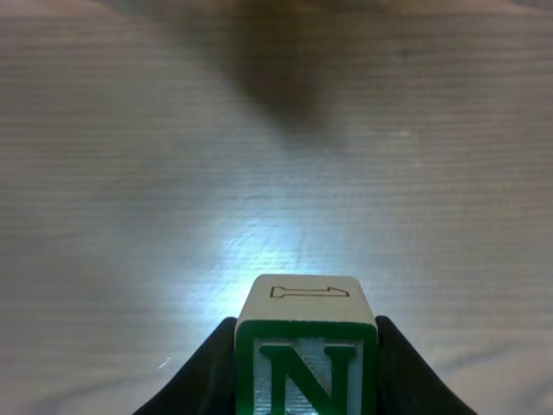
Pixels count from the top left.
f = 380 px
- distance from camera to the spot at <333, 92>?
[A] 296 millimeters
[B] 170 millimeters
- [B]
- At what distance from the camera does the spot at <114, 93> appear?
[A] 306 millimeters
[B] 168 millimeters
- [B]
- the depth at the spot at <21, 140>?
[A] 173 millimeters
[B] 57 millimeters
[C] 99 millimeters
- [A]
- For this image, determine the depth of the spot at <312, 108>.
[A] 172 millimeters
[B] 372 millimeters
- [A]
